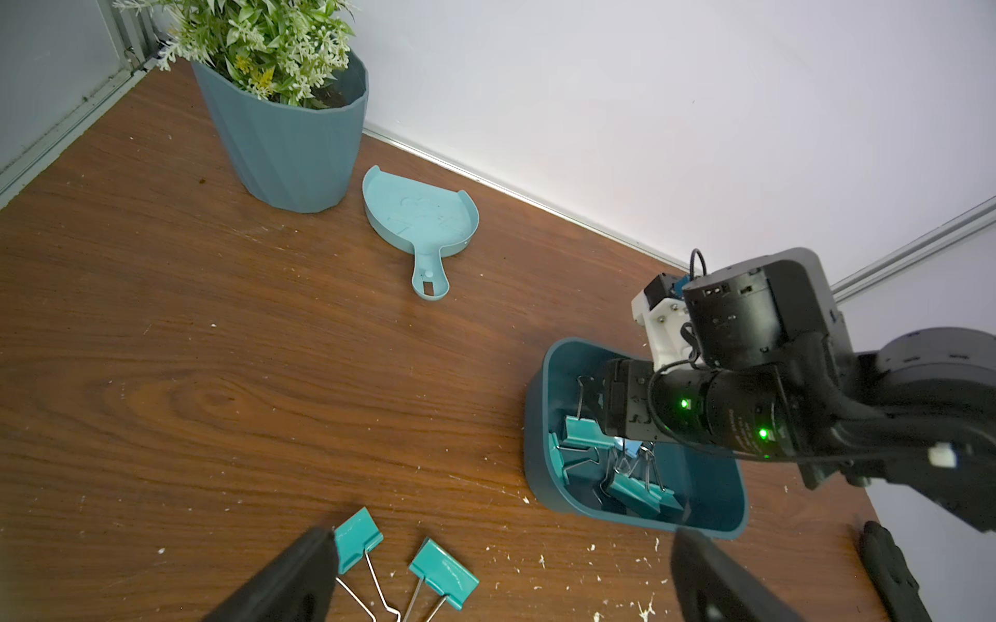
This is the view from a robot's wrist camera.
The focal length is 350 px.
To get closer to the light-teal dustpan located at (427,218), which way should the gripper slide sideways in the camera's view, left or right?
left
If the gripper traveled in a straight line from the camera to each object, which trip would be shorter, the light-teal dustpan located at (427,218) or the teal binder clip located at (437,571)?
the teal binder clip
